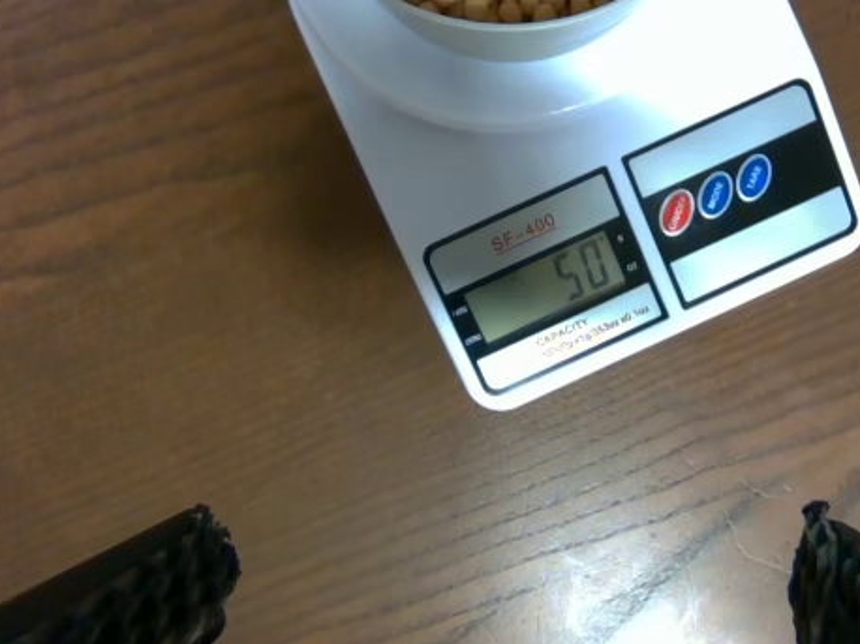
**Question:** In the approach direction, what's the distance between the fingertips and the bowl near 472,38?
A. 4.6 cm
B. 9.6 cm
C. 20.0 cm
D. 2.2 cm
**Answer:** B.

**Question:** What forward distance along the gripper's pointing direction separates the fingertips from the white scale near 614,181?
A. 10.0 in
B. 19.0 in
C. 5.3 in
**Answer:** C.

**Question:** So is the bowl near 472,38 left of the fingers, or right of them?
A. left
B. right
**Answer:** A.

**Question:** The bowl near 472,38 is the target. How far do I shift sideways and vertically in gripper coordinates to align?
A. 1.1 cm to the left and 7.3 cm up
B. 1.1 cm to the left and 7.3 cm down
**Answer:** A.

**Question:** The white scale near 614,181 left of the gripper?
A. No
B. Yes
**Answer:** A.

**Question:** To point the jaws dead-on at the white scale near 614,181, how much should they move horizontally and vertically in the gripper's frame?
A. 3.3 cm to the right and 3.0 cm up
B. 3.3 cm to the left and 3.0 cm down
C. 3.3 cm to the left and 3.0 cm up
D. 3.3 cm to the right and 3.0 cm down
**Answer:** A.

